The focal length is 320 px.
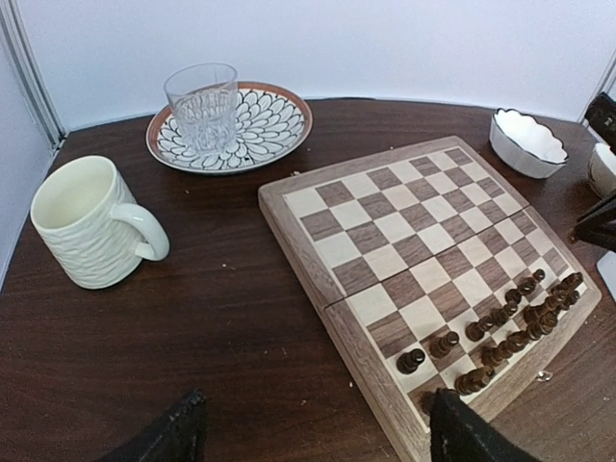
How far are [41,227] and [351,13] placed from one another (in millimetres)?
472

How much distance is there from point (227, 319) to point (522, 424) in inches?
10.79

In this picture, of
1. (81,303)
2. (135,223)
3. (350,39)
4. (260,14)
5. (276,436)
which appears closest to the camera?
(276,436)

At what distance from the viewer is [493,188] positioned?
1.140 feet

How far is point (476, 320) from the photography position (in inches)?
9.62

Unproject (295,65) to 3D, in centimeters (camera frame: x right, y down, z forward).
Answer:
(-3.4, -27.3, 45.6)

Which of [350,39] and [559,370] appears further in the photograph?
[350,39]

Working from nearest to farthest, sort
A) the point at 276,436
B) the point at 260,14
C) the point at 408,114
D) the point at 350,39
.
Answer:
the point at 276,436 → the point at 260,14 → the point at 350,39 → the point at 408,114

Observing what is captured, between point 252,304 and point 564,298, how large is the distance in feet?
0.909

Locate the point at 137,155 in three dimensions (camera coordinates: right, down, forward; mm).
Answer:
(-240, -114, 377)

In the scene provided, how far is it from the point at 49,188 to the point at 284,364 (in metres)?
0.265

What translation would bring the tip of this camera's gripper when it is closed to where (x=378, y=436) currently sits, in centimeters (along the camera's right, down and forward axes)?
(4.5, 9.3, 11.7)

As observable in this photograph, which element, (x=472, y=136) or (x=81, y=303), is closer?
(x=81, y=303)

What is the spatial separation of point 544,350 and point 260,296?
0.260 m

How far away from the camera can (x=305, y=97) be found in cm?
49.9

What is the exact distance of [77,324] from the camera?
0.237 meters

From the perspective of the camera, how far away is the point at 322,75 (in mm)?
477

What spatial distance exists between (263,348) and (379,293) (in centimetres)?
10.3

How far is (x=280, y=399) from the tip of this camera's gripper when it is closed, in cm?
14.9

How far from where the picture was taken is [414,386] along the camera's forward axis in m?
0.211

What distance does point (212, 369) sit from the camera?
232 mm

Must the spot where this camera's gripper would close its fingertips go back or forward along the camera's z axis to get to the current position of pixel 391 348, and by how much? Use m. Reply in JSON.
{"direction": "forward", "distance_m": 0.134}

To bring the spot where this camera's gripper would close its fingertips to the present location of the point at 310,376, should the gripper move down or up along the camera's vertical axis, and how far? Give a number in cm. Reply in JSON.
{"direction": "down", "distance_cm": 5.2}

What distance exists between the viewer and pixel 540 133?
1.456 feet

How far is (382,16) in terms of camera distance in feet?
1.338

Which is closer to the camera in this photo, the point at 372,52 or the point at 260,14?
the point at 260,14

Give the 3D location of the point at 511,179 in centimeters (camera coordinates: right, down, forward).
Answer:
(28.1, -8.8, 40.5)
